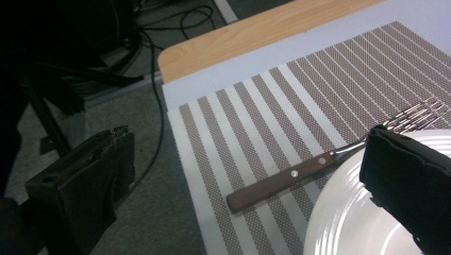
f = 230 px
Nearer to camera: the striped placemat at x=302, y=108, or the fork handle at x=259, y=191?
The fork handle.
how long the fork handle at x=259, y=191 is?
10 centimetres.
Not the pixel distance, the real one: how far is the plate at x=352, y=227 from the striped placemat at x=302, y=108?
12 centimetres.
